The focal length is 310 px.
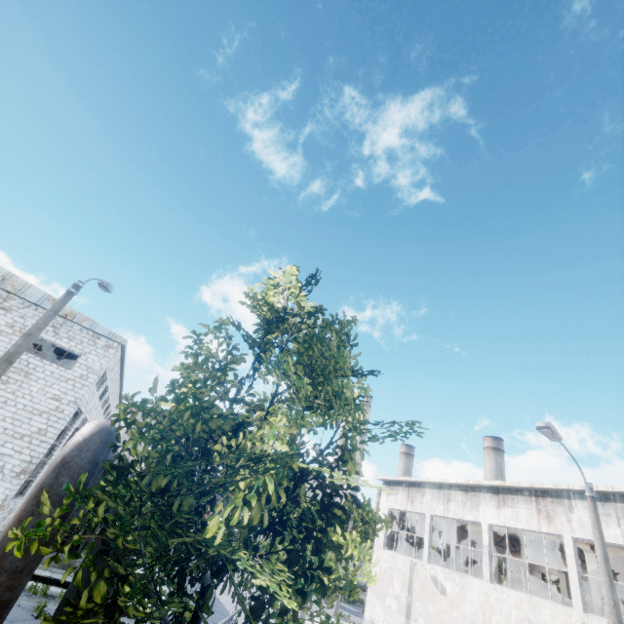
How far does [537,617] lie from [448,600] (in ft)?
15.7

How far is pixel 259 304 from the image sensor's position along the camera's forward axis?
580cm

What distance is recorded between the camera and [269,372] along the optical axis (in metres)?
5.00

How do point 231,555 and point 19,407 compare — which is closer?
point 231,555

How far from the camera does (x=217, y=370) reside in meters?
4.37

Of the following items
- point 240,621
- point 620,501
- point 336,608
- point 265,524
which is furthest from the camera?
point 336,608

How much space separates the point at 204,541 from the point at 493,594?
2028 cm

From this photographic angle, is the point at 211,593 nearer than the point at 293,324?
Yes

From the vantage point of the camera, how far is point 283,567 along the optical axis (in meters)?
3.52

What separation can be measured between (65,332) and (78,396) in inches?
157

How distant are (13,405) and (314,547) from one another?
21.0 m

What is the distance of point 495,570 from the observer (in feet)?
89.7

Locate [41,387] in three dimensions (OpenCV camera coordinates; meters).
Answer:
(-15.19, 4.24, 17.52)

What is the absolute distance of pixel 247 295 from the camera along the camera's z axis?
18.7 ft

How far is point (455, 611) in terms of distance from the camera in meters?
16.6

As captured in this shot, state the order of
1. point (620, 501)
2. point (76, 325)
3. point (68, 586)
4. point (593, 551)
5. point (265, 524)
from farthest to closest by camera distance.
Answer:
point (76, 325) → point (593, 551) → point (620, 501) → point (68, 586) → point (265, 524)

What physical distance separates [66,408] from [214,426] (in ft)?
64.5

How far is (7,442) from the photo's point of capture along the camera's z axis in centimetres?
1603

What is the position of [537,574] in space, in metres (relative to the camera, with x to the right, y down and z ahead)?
(20.81, 24.23, 28.77)

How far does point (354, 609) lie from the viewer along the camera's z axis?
1246 inches

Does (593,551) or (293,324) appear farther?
(593,551)

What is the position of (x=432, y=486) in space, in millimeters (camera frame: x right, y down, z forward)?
(8304, 12002, 21516)

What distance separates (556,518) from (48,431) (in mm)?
26357
